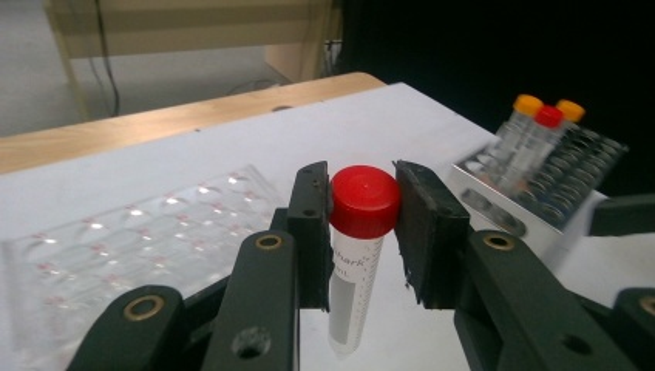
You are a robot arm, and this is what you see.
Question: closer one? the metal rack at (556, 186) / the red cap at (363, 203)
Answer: the red cap

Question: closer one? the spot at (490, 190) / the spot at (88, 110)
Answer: the spot at (490, 190)

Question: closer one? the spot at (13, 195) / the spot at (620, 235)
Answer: the spot at (620, 235)

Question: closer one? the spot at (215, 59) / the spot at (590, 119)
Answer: the spot at (590, 119)

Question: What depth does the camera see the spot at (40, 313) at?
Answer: 0.160 m

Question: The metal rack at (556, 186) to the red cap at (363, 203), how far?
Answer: 0.294 m

